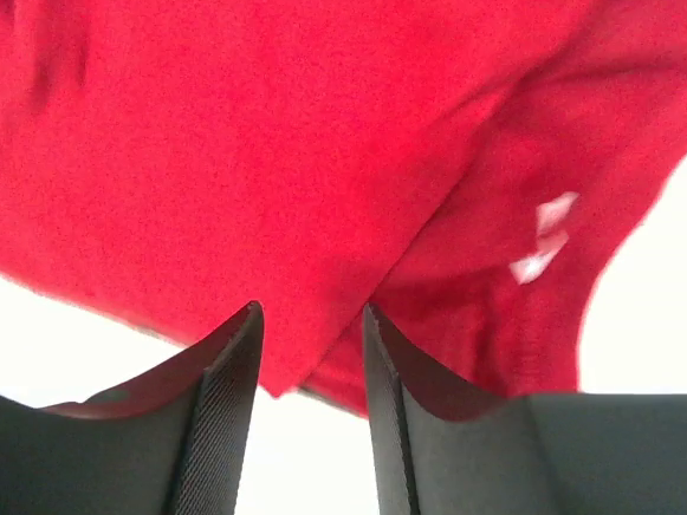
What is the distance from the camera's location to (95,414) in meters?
0.06

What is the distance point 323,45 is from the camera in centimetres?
17.0

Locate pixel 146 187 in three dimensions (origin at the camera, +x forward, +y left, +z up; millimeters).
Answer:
(214, 92, 33)

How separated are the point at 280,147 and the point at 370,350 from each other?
0.323 ft

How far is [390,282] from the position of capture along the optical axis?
206 mm

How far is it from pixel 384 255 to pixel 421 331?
43 millimetres

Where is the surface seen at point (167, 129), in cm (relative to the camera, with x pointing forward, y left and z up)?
(19.9, 7.7, 5.6)

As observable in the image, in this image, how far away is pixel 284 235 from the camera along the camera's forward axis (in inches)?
8.25

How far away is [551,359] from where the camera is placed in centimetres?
20.5

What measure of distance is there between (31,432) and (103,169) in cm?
20.2

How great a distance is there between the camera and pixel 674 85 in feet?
0.51

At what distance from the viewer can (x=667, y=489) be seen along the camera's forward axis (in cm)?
3.0

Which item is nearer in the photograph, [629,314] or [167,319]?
[629,314]

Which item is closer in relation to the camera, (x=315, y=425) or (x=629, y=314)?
(x=629, y=314)

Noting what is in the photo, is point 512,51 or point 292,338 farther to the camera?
point 292,338

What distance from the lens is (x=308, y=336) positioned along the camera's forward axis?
22.9cm

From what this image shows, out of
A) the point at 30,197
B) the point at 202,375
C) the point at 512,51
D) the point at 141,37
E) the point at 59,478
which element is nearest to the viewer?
the point at 59,478

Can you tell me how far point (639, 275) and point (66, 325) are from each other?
293 mm

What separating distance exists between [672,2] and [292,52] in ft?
0.40

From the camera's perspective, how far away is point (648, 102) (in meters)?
0.16

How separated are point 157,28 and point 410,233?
0.13 meters

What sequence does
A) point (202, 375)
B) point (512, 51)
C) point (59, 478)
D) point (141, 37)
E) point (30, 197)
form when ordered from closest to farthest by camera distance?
point (59, 478)
point (202, 375)
point (512, 51)
point (141, 37)
point (30, 197)

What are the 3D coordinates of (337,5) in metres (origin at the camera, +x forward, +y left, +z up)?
(0.164, 0.002, 0.089)
